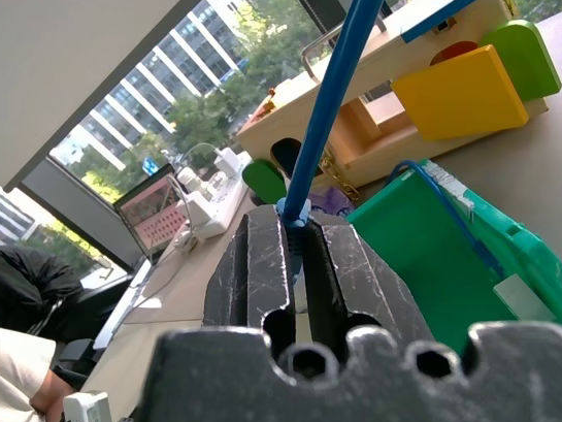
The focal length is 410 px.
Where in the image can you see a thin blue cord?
(447, 199)

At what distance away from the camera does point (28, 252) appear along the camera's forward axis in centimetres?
156.4

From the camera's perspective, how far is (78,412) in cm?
36.9

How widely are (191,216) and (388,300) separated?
0.652m

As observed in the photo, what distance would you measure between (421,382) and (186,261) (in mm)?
718

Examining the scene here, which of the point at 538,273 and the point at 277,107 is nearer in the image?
the point at 538,273

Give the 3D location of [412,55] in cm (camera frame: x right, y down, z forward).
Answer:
(12.0, -14.2, 37.6)

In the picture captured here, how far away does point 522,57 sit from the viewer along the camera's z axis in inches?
13.53

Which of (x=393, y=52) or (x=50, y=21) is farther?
(x=50, y=21)

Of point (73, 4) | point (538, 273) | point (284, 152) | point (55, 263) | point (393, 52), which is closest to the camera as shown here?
point (538, 273)

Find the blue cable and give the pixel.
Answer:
(337, 80)

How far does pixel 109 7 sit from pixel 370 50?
2.348 feet

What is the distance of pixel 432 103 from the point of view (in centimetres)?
39.0

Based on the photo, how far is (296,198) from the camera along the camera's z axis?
9.7cm

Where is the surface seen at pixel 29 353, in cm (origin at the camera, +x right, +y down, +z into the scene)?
(-59.4, 33.6, 91.8)

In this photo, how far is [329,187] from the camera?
50.5cm

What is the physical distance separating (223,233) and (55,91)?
2.148 ft

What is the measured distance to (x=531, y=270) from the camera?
0.616ft

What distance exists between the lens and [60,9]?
87.7 cm
